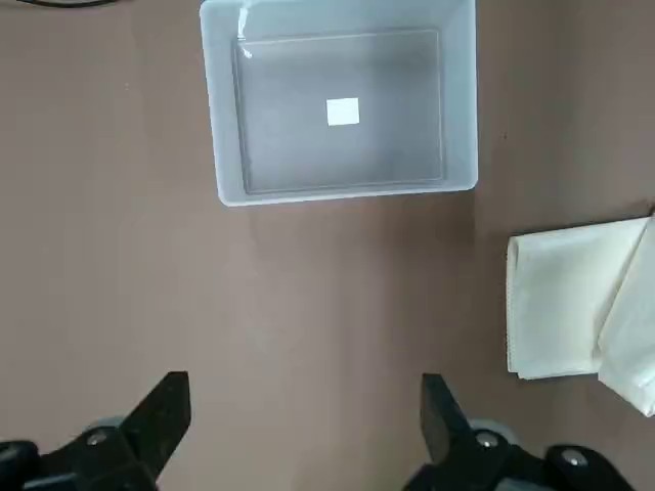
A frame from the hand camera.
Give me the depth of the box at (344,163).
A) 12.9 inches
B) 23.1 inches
B
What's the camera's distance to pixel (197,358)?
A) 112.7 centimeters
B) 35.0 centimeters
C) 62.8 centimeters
C
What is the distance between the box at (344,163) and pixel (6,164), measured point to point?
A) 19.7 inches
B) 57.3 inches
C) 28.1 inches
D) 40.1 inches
A
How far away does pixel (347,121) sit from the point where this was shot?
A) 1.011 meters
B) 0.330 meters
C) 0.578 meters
C
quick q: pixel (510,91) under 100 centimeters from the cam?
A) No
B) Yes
B
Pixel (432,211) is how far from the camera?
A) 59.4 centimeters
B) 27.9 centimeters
A
